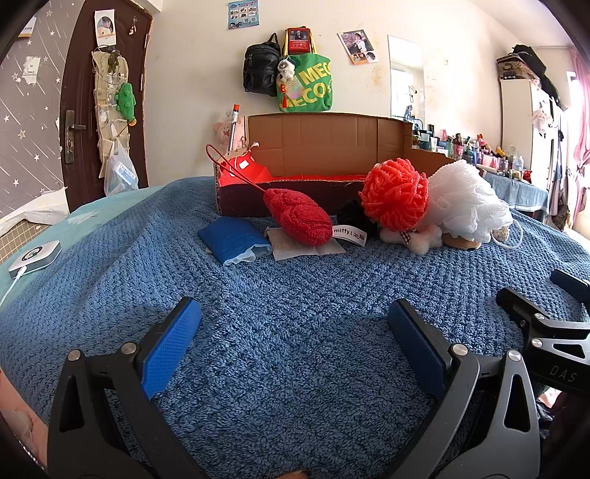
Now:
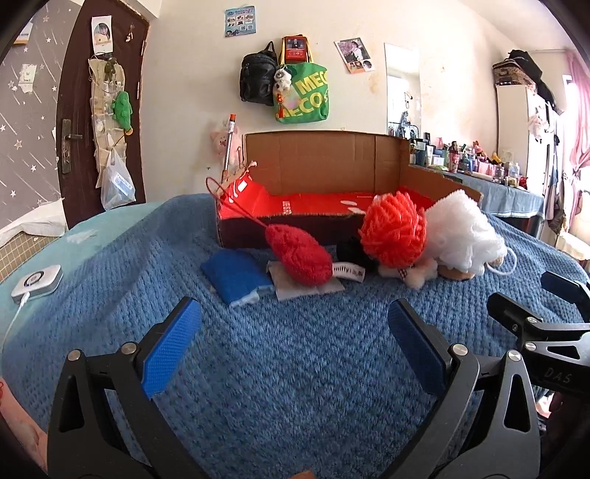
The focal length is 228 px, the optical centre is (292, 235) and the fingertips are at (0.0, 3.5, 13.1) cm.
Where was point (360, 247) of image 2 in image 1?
[361, 211]
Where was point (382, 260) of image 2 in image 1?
[383, 222]
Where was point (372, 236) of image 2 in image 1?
[373, 197]
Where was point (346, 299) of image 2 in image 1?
[347, 260]
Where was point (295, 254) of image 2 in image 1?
[293, 212]
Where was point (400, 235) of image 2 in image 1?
[401, 192]
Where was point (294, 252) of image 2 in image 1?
[292, 210]
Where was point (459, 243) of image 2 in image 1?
[462, 206]
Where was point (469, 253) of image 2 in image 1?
[473, 215]
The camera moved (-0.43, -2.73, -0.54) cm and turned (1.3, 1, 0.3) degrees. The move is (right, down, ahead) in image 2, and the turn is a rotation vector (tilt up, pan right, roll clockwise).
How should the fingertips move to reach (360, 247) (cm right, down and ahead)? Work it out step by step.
Match in image 1: (361, 211)
Lens distortion: small
With the camera's turn undone = (361, 211) rotated by (-1.3, -1, -0.3) degrees = (356, 216)
Shift in y = 216 - 247 = -31 px
Pixels from centre = 216 - 235 = -19 px
Depth = (focal length · move down - pixels from centre · move ahead) / shift = (228 · (-2.73) - (-19) · (-0.54)) / (-31) = (-622.44 - 10.26) / (-31) = -632.7 / (-31) = 20.4 cm
Right of the camera ≈ 6.2 cm
Down from the camera ≈ 1.2 cm
Offset = (right, down, depth) - fingertips = (6.2, 1.2, 20.4) - (0.0, 3.5, 13.1) = (6.2, -2.3, 7.3) cm
Would the fingertips close on that exact spot? no
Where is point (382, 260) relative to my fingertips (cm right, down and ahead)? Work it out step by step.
Match in image 1: (383, 222)
Lens distortion: too large to triangulate
Estimated depth ≈ 17.4 cm
Right of the camera ≈ 7.2 cm
Down from the camera ≈ 2.1 cm
Offset = (right, down, depth) - fingertips = (7.2, 2.1, 17.4) - (0.0, 3.5, 13.1) = (7.2, -1.4, 4.3) cm
Would the fingertips close on that exact spot? no
